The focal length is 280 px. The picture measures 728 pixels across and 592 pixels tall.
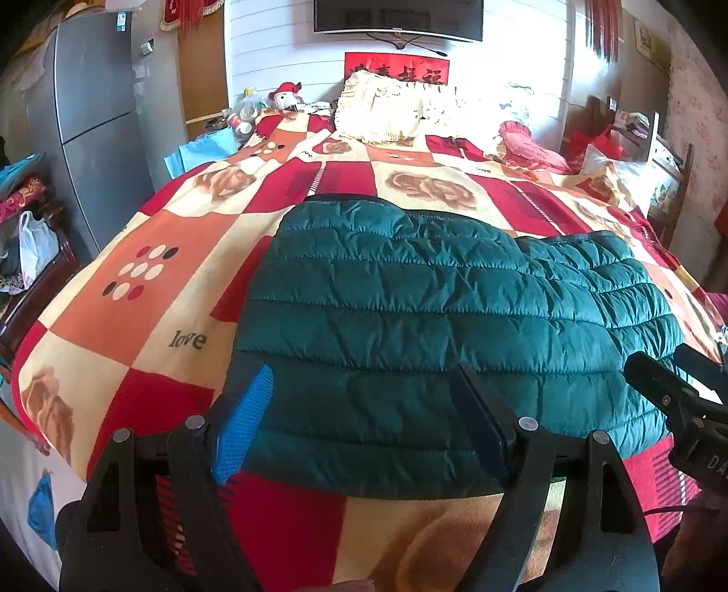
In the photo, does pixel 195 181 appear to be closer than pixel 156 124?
Yes

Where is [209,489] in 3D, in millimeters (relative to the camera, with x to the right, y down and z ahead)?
(-35, 44, 47)

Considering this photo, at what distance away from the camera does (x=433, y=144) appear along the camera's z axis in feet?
3.186

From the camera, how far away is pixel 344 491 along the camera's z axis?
14.1cm

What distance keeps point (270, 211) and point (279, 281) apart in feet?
1.068

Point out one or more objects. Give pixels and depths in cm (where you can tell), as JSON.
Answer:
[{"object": "dark screen", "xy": [396, 16]}, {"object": "cream frilled pillow", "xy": [391, 109], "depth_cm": 97.1}, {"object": "grey fridge", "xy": [95, 119]}, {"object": "pink cushion", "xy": [528, 145], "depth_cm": 91.2}]

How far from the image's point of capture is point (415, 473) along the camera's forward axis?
0.441 feet

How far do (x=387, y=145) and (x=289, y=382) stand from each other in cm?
106.5

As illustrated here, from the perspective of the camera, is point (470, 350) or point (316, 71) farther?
point (316, 71)

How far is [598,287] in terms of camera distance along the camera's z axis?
207 millimetres

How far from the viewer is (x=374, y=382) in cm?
15.7

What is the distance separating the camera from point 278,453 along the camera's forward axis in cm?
14.3

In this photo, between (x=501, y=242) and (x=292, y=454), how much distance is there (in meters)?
0.237

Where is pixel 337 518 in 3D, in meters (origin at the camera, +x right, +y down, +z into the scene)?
(-0.016, 0.157, 0.153)

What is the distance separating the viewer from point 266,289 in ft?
0.671

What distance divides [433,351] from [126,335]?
0.358m

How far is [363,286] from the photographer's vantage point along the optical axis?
192mm
